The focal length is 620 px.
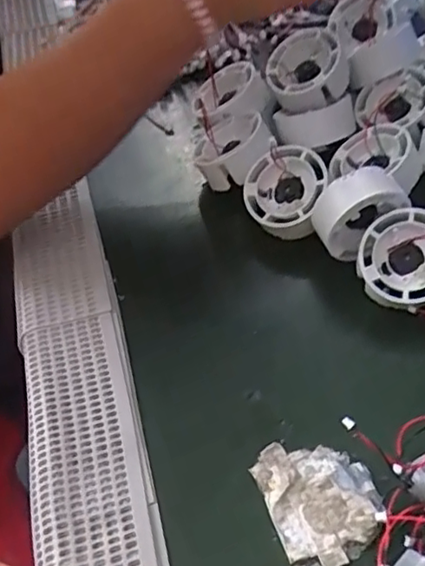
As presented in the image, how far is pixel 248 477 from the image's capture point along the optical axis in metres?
0.314

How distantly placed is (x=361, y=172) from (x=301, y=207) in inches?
1.75

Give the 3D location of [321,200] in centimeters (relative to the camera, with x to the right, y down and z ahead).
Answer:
(6.6, -4.9, 38.2)

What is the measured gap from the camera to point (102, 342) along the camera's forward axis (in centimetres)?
38.1

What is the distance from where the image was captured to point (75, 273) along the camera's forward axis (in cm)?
40.1

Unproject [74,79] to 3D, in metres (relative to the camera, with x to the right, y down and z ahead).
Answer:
(-0.081, -0.119, 0.373)

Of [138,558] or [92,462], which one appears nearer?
[138,558]

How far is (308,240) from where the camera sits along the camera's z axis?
1.327 feet

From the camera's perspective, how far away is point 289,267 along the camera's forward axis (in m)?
0.404

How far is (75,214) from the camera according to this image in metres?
0.426

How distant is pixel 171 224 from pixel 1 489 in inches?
15.55

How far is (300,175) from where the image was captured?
0.407 m

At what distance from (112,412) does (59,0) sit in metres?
0.528

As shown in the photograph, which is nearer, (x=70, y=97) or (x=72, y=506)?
(x=72, y=506)

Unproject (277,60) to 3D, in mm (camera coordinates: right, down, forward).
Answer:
(47, -157, 454)

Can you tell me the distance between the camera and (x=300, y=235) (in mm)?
402

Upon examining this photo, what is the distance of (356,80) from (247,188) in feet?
0.413

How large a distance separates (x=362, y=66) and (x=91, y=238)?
9.03 inches

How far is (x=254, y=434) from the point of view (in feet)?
1.087

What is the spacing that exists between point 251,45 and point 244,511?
391 mm

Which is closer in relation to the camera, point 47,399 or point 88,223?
point 47,399

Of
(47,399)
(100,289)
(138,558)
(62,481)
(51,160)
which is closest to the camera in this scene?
(138,558)

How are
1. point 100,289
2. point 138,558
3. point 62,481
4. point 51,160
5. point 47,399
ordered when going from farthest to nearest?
1. point 51,160
2. point 100,289
3. point 47,399
4. point 62,481
5. point 138,558
